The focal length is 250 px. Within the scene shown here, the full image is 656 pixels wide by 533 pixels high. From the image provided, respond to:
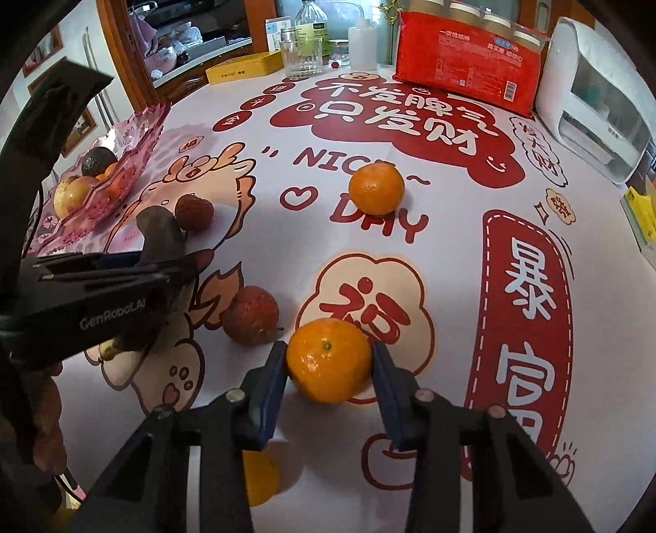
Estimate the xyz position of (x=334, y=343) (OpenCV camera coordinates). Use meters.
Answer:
(0.002, 0.025, 0.101)

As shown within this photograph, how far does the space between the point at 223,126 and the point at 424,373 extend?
367mm

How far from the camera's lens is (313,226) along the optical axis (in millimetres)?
175

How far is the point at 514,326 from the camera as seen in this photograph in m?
0.131

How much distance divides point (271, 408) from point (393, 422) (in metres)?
0.042

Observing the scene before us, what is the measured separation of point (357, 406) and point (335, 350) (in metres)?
0.044

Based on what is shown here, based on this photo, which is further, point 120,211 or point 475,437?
point 120,211

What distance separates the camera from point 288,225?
177mm

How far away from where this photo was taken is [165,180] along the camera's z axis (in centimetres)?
22.7

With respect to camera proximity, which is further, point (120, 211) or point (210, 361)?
point (120, 211)

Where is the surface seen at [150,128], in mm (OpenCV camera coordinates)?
(-173, -149, 163)

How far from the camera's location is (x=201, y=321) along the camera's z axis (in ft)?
0.478

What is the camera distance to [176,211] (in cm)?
16.4

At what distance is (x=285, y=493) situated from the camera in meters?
0.097

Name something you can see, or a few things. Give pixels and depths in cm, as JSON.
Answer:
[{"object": "orange", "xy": [328, 369], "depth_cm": 9.7}, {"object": "small yellow-orange fruit", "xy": [258, 480], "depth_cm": 8.2}]

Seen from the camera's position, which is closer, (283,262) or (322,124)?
(283,262)

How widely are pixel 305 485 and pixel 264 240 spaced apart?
0.517 feet

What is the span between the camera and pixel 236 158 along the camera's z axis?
0.227m
